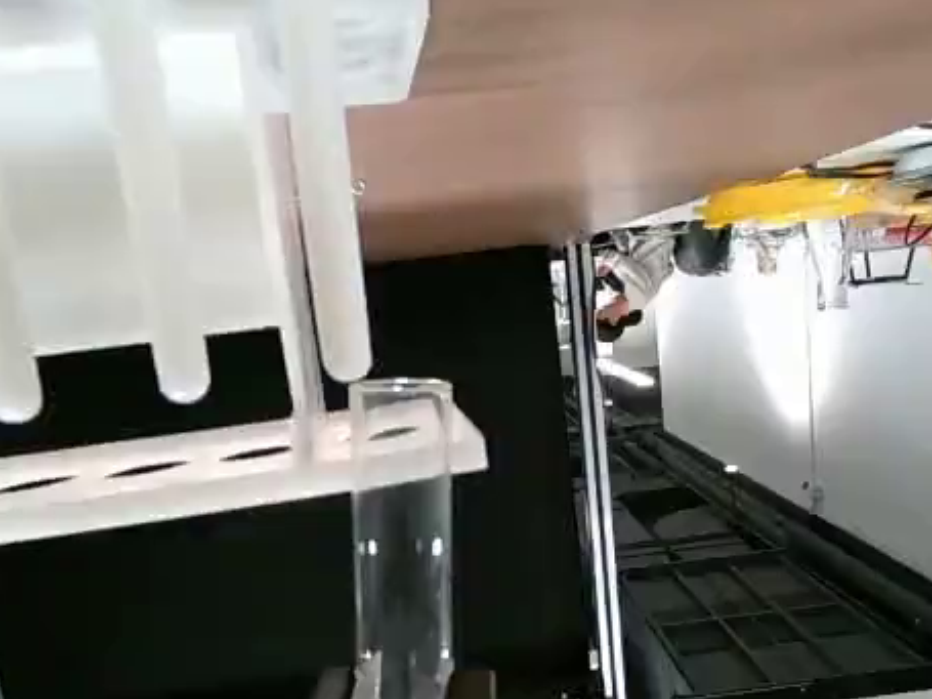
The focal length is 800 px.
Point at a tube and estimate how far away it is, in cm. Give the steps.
Location: (400, 470)
Edges: (357, 655), (451, 655)
Size in the image = 451 - 357 = 94 px
Real size ≈ 1.7 cm
Depth = focal length × real size / size in the image = 800 × 1.7 / 94 = 14.5 cm
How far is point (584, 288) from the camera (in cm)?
136.1
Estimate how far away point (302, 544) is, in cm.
143.1
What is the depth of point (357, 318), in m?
0.15
